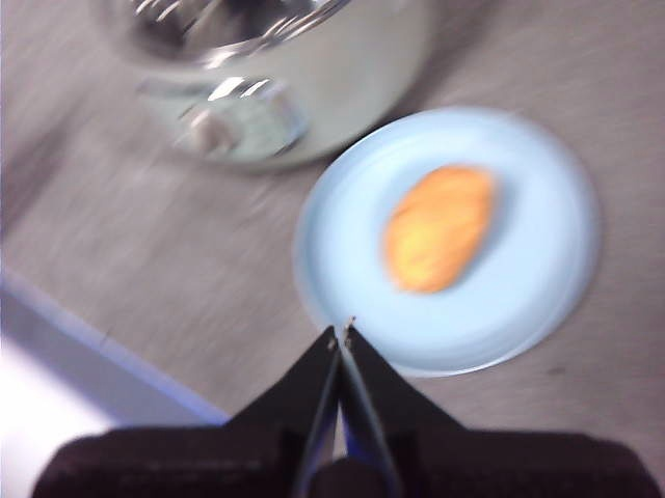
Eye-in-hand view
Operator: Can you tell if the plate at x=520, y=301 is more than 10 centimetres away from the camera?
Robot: yes
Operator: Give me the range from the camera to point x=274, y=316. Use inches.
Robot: 14.3
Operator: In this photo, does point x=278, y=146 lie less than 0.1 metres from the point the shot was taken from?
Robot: no
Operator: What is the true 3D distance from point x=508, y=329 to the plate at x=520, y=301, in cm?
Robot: 2.2
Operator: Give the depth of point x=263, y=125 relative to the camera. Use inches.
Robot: 12.8
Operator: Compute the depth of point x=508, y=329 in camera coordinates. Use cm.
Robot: 30.9
